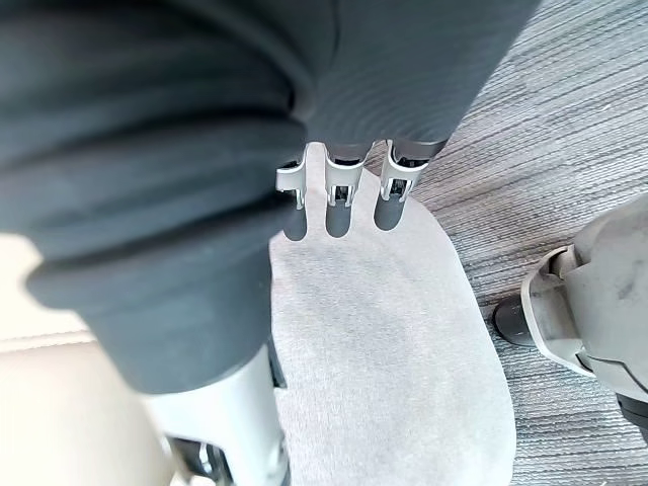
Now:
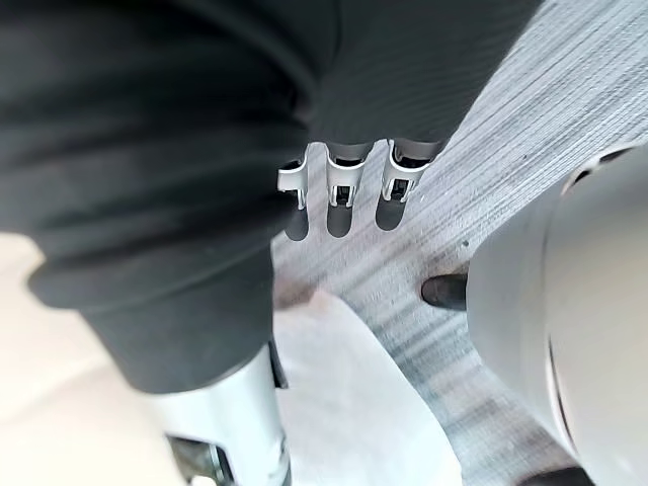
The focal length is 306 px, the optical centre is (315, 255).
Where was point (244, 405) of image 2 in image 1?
on the gripper
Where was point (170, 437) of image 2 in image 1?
on the gripper
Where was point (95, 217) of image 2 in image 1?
on the gripper
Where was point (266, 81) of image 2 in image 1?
on the gripper
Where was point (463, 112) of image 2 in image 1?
on the gripper
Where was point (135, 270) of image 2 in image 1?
on the gripper
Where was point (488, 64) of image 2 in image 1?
on the gripper
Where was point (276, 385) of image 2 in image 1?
on the gripper
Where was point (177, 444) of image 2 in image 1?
on the gripper
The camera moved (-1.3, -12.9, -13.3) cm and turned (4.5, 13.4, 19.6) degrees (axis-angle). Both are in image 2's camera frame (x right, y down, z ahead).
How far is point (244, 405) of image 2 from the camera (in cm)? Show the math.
Match in image 1: it moves with the camera, so can't triangulate
Depth ≈ 6.9 cm
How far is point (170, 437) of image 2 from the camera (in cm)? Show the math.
Match in image 1: it moves with the camera, so can't triangulate
Depth ≈ 6.8 cm
